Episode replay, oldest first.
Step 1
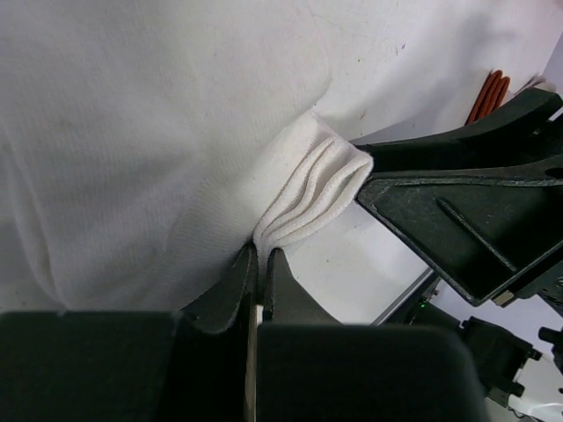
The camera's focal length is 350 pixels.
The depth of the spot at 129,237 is 99 mm.
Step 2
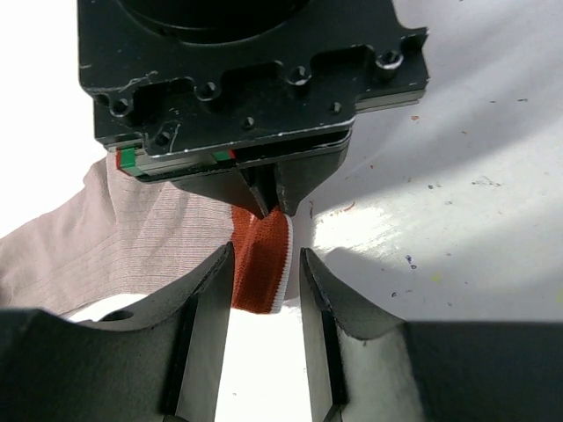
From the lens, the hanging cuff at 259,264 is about 159 mm away.
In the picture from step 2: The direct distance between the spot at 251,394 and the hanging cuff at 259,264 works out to 73 mm.
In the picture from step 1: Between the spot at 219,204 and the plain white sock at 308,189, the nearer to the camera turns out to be the spot at 219,204.
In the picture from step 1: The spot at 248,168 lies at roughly 127 mm from the camera.
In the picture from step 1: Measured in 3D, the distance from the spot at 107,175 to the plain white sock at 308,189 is 83 mm.
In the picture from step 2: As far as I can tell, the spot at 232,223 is 191 mm from the camera.
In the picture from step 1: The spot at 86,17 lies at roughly 73 mm from the camera.
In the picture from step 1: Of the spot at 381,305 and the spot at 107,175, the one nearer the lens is the spot at 107,175.
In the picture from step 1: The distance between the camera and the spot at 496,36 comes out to 276 mm.
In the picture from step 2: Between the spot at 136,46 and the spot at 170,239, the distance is 146 mm.
